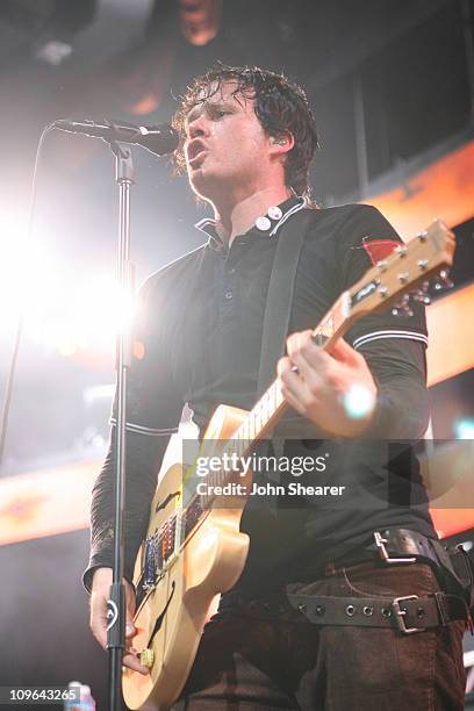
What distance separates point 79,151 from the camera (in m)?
3.37

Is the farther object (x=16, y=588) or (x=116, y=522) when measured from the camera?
(x=16, y=588)

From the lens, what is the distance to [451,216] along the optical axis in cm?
283

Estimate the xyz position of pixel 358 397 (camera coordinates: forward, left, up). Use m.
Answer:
(1.22, -0.18, -0.06)

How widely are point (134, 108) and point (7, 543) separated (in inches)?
77.9

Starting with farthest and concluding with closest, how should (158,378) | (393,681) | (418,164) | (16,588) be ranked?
(16,588) → (418,164) → (158,378) → (393,681)

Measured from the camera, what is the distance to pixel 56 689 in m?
2.75

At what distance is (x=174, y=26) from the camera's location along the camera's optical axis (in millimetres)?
3387

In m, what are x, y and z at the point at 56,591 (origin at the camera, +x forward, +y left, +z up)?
(3.68, 0.82, -1.07)

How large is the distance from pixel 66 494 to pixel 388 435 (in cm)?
264

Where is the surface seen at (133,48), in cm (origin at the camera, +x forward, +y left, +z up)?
(340, 44, 129)

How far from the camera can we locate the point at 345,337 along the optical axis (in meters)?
1.59

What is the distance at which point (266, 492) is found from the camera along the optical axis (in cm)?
159

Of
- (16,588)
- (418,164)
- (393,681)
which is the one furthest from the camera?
(16,588)

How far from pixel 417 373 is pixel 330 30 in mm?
2407

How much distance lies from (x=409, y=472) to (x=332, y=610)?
284 mm

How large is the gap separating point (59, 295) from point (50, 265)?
0.15 metres

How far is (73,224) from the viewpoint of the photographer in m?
3.44

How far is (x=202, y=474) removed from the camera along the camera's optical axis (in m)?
1.61

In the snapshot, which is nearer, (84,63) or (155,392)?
(155,392)

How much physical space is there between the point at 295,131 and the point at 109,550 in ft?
3.90

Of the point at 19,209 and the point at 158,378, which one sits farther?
the point at 19,209

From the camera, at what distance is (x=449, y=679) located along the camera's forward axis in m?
1.39
